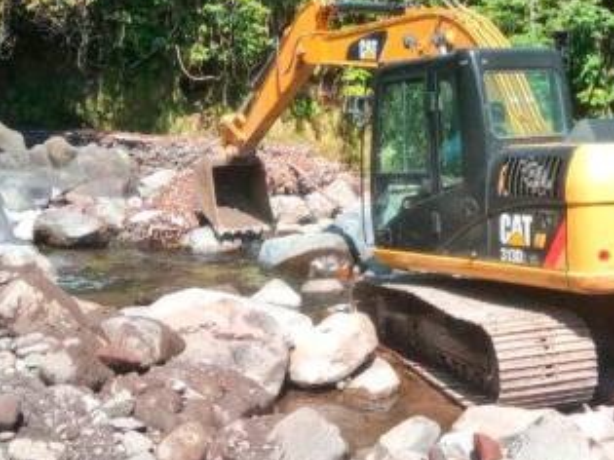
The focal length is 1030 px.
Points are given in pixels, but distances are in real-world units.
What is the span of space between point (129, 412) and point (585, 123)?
2.96 metres

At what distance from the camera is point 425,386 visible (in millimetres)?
6652

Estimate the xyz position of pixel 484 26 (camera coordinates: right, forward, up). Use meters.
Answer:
(1.19, 6.87, 1.38)

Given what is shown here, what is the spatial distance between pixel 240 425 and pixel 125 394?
2.04 feet

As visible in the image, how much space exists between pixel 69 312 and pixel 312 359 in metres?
1.45

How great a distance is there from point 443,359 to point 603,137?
1.87 meters

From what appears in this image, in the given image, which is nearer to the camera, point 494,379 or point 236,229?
point 494,379

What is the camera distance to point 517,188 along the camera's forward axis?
5.84 meters

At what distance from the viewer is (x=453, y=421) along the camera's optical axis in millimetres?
5970

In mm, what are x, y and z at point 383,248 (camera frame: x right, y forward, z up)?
(532, 7226, -129)

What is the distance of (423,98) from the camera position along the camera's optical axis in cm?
656

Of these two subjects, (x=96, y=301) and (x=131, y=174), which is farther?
(x=131, y=174)

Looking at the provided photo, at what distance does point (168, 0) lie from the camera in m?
16.0

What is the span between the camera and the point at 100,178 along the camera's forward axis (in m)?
13.1

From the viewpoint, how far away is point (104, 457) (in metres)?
4.57

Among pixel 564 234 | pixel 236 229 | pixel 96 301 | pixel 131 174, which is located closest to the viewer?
pixel 564 234

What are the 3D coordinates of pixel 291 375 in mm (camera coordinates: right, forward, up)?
(-86, 6499, -894)

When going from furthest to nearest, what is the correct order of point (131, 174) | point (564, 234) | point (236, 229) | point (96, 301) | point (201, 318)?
point (131, 174)
point (236, 229)
point (96, 301)
point (201, 318)
point (564, 234)

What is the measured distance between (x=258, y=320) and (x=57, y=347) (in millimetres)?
1331

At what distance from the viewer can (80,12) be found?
15441mm

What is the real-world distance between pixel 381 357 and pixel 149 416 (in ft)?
7.76

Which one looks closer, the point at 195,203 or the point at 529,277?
the point at 529,277

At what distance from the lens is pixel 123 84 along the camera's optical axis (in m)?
16.6
